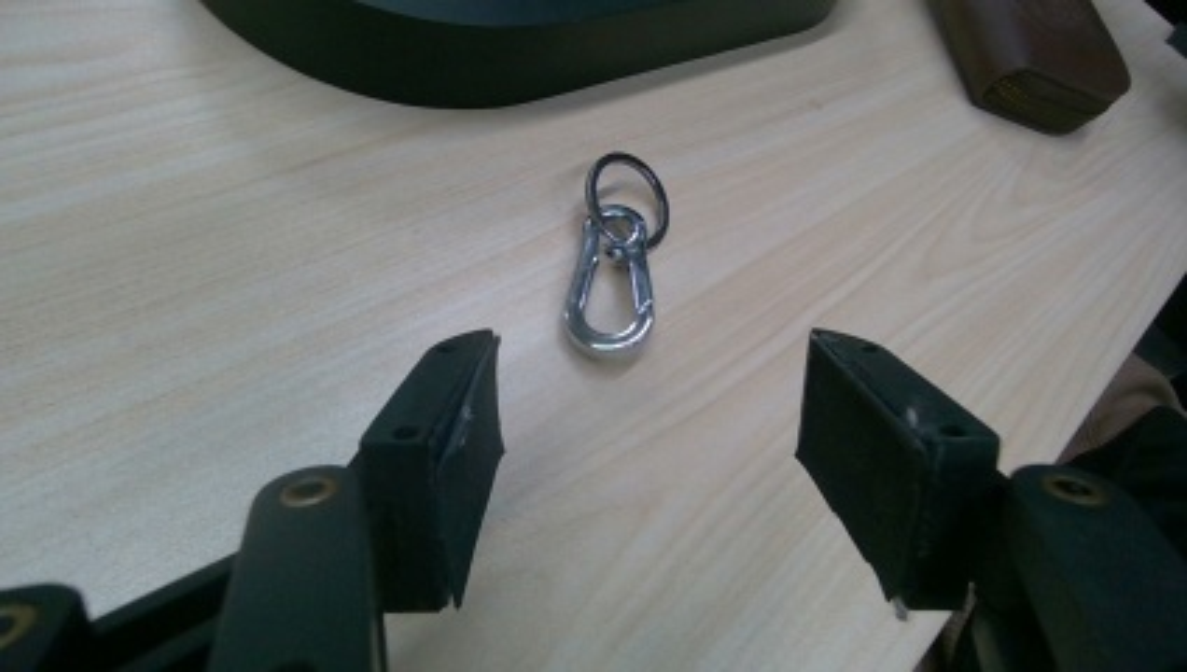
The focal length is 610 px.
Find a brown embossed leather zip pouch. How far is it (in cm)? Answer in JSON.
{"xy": [1031, 49], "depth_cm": 26.9}
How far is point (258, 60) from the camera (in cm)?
16.8
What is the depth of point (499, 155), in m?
0.181
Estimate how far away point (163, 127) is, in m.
0.150
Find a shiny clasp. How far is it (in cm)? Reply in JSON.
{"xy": [600, 343], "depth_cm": 15.6}
